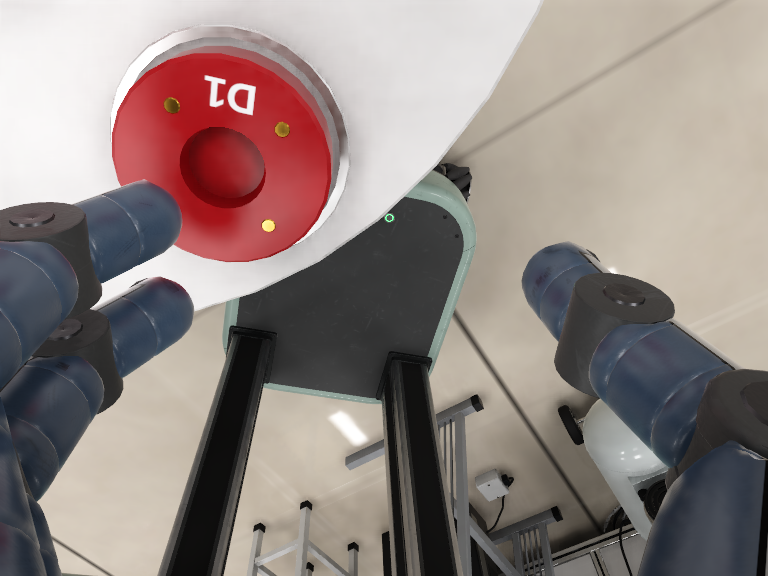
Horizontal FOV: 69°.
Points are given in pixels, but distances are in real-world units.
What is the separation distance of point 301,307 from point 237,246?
1.03 meters

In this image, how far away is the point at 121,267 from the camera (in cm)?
10.6

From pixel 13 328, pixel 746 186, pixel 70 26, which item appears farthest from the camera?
pixel 746 186

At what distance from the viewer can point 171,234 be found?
0.376ft

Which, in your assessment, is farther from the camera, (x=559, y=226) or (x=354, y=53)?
(x=559, y=226)

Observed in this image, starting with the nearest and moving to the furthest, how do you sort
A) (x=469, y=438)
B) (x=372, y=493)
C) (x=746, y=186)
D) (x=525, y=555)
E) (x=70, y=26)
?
1. (x=70, y=26)
2. (x=746, y=186)
3. (x=469, y=438)
4. (x=372, y=493)
5. (x=525, y=555)

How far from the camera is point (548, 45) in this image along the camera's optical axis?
1178 millimetres

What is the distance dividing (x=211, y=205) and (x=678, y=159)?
1414 mm

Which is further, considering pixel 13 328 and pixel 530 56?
pixel 530 56

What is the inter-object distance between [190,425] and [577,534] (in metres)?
1.43

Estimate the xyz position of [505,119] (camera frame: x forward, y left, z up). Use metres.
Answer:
(1.254, -0.272, 0.378)

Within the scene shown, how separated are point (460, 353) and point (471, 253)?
1.717ft

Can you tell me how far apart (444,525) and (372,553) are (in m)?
1.30

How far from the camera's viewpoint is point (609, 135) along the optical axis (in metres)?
1.28

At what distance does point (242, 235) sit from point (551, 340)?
5.000 ft

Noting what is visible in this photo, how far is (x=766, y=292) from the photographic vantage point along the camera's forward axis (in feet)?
5.01

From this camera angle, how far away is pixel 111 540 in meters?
1.95

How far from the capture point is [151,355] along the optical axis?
120 mm

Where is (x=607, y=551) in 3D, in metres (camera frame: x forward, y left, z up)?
(1.870, -0.747, -0.880)

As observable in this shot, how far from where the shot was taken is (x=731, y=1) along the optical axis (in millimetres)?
1150

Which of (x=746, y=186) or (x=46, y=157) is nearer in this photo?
(x=46, y=157)

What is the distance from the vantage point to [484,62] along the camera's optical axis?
14.8 cm

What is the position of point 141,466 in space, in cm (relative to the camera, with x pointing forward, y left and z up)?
(176.7, 76.6, -56.4)
